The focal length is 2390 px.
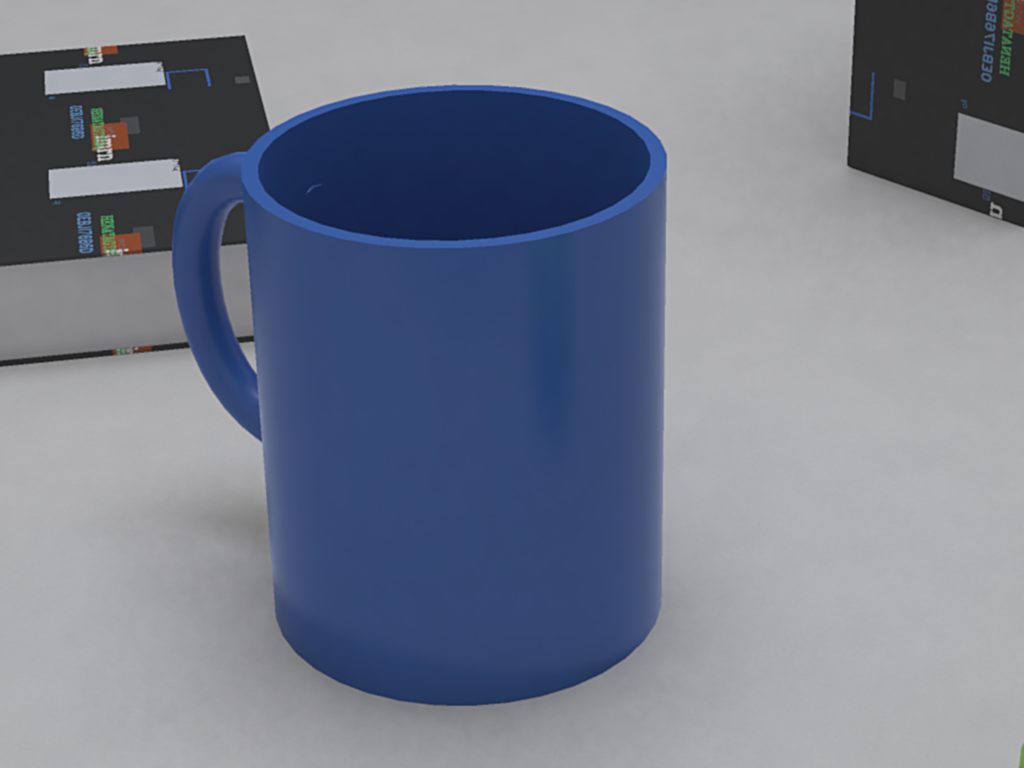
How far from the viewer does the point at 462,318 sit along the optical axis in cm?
40.7

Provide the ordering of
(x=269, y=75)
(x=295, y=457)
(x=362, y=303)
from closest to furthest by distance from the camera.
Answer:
(x=362, y=303), (x=295, y=457), (x=269, y=75)

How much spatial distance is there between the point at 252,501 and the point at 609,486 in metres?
0.106

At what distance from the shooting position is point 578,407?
1.387ft

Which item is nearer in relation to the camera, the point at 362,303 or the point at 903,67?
the point at 362,303

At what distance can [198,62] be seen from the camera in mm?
676

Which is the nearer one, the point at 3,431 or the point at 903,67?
the point at 3,431

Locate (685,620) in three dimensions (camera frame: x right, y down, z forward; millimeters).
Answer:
(34, 46, 469)

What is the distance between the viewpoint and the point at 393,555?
0.431 meters

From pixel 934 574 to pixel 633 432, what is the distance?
0.083m

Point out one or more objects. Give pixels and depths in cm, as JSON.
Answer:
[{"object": "mug", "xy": [448, 382], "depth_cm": 41.3}]

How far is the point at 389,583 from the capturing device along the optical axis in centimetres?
43.5

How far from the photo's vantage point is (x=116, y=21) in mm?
791

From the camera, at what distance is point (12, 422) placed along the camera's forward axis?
546 mm

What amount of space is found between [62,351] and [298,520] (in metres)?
0.151

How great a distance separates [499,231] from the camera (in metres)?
0.480

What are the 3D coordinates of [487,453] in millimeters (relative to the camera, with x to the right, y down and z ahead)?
(-4, 12, 420)

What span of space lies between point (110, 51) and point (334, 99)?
2.87 inches
